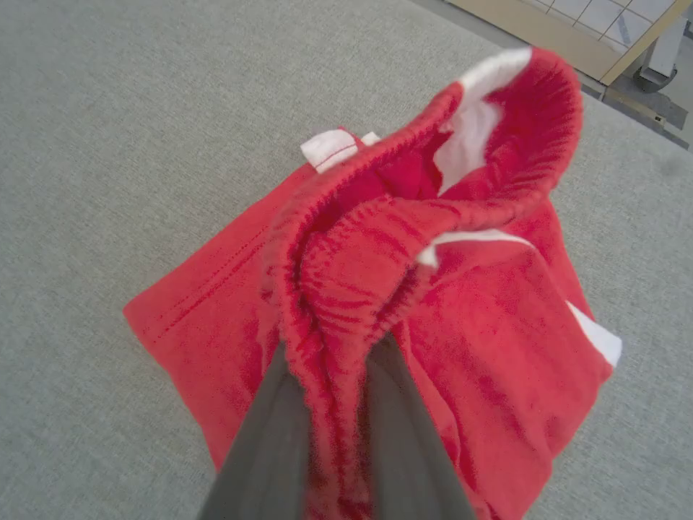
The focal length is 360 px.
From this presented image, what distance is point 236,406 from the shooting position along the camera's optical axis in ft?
0.488

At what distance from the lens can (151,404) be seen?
0.155 metres

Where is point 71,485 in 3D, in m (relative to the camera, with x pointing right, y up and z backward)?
(-0.121, -0.100, -0.147)

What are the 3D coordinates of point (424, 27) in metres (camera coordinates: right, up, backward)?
(0.052, 0.153, -0.236)

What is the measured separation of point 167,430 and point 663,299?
0.249 meters

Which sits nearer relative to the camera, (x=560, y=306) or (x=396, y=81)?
(x=560, y=306)

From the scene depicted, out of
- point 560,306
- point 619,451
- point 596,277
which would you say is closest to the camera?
point 560,306

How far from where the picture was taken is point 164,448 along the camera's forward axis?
0.151 metres

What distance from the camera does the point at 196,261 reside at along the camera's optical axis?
17.0 cm

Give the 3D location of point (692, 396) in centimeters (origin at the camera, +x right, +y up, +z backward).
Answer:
(16.6, -6.6, -17.4)

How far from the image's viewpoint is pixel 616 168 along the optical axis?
0.698 feet

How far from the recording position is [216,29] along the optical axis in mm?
213

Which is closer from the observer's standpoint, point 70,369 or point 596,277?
point 70,369

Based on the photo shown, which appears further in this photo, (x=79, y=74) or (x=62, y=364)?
(x=79, y=74)

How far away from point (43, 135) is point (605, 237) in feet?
1.018

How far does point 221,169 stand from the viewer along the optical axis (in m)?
0.185

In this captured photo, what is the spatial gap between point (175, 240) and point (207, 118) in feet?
0.237

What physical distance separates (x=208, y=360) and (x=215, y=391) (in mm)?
14

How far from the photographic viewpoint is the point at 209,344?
0.514 feet

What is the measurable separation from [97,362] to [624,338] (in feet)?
0.825

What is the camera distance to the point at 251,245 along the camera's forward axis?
6.78 inches

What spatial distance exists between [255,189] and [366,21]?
140 mm

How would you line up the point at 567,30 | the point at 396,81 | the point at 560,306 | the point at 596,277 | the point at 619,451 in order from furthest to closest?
the point at 567,30 > the point at 396,81 > the point at 596,277 > the point at 619,451 > the point at 560,306
